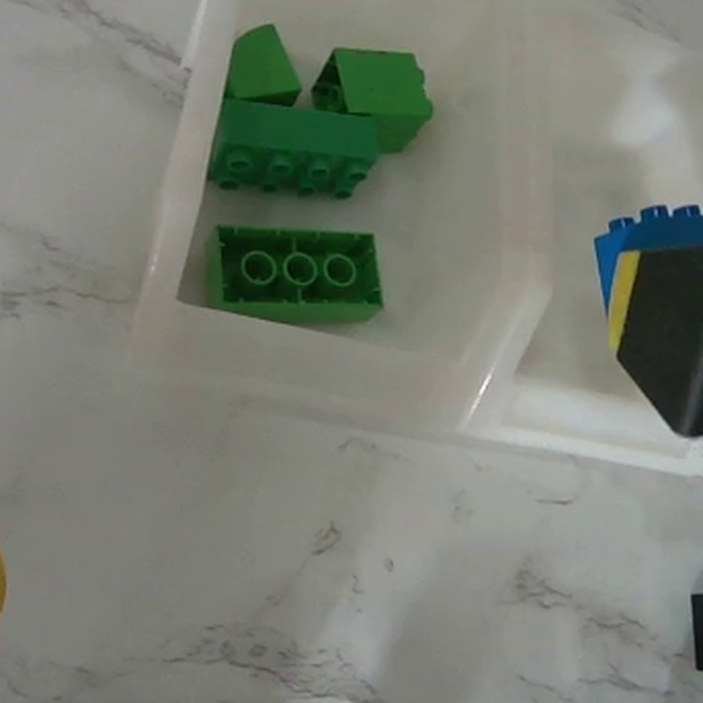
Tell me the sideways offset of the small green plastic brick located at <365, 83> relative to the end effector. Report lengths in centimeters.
left: 1.7

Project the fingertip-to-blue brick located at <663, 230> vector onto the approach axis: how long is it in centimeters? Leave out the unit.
20.0

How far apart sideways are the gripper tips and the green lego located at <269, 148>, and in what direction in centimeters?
left: 5.2

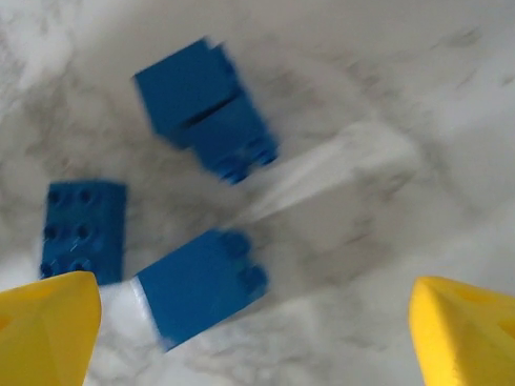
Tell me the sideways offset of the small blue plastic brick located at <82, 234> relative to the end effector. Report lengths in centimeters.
left: 7.7

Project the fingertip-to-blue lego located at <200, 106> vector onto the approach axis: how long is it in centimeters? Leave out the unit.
9.5

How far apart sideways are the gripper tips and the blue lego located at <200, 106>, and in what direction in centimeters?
left: 2.4

